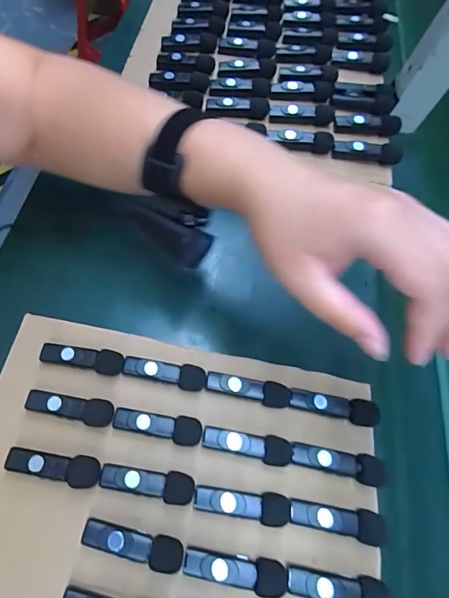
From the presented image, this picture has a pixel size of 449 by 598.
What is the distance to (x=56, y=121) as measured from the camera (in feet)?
0.83

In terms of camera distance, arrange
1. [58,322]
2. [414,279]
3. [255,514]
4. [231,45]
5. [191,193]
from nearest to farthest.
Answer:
[414,279], [191,193], [255,514], [58,322], [231,45]

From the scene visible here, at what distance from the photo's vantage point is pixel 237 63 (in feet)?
1.28

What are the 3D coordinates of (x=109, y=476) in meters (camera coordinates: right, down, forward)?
(-0.081, 0.122, 0.273)

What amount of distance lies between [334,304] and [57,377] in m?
0.22

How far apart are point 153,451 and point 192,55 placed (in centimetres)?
39.6

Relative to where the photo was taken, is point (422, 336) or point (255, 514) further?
point (255, 514)

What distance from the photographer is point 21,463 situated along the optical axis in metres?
0.27

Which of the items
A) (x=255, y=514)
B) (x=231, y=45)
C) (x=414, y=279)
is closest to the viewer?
(x=414, y=279)

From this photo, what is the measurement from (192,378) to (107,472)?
0.288 feet

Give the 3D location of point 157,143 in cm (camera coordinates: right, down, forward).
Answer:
(-4.5, -10.3, 23.9)

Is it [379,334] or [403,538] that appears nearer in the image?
[379,334]

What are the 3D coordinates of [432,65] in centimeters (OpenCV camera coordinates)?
(20.5, -23.2, 37.5)

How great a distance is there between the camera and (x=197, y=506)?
0.904ft

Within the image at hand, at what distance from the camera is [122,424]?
286 mm

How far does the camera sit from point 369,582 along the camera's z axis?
272 millimetres

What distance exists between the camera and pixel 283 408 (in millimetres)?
313

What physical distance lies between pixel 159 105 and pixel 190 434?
236mm

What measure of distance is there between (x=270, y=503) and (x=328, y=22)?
0.50 meters

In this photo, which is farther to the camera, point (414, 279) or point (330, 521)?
point (330, 521)

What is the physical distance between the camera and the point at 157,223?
0.28 m

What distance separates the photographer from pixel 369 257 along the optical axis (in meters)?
0.18

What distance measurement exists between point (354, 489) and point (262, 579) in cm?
8.6
